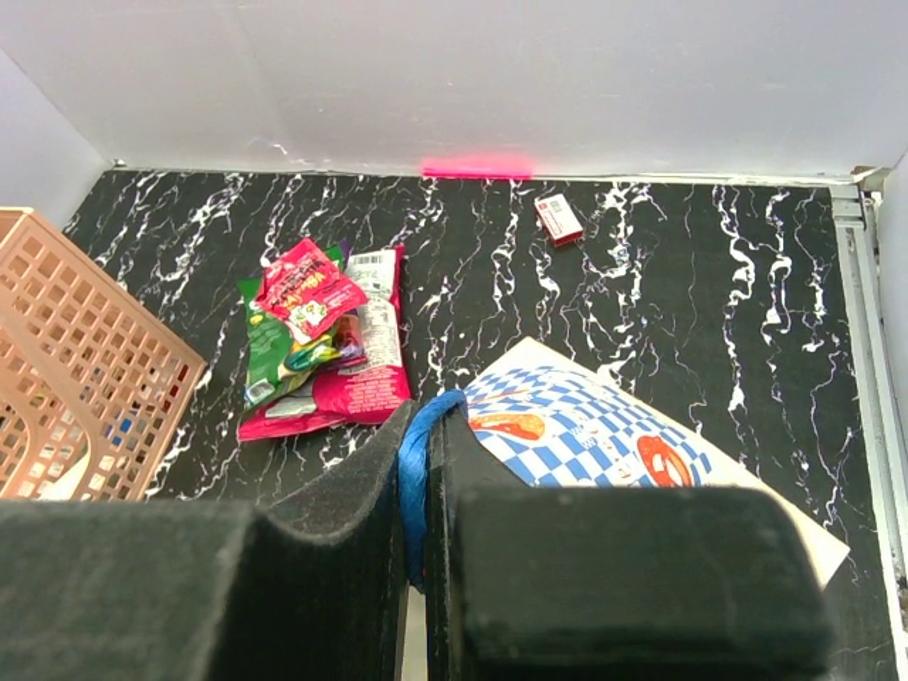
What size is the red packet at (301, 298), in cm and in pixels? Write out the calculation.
Real size ≈ 7.9 cm
Opposite edges: (281, 319), (334, 265)
Size in the image = √((334 - 281)² + (319 - 265)²) = 76 px
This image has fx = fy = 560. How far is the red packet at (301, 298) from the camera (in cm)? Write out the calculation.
Depth = focal length × real size / size in the image = 560 × 7.9 / 76 = 58.2 cm
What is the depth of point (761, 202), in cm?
67.1
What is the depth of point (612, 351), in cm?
60.5
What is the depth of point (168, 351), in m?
0.633
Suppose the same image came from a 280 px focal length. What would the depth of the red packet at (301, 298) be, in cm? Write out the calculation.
Depth = focal length × real size / size in the image = 280 × 7.9 / 76 = 29.1 cm
